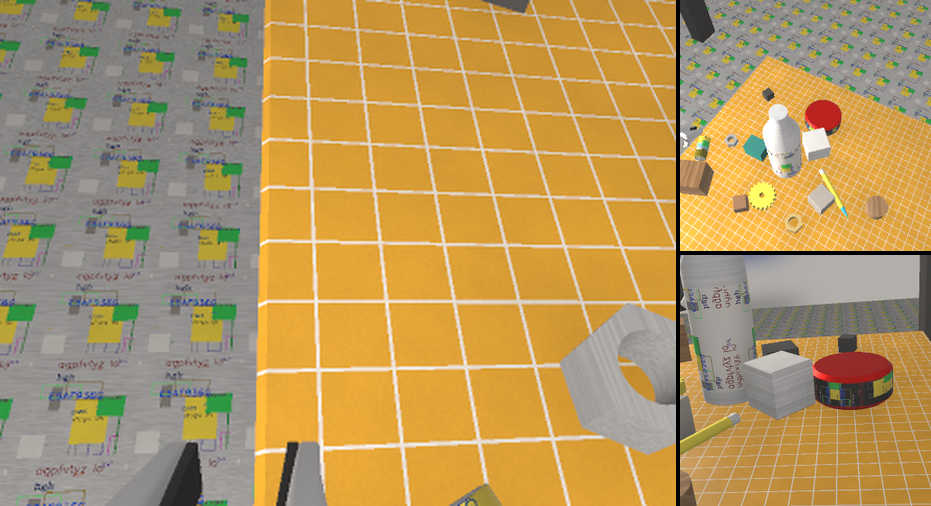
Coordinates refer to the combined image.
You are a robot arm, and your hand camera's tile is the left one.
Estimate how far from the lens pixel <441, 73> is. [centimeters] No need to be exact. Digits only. 18
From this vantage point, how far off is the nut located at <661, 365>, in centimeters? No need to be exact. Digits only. 12
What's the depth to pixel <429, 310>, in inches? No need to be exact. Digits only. 5
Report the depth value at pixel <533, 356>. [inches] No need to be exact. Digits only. 5
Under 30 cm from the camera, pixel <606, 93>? yes
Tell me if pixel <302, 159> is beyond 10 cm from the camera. yes
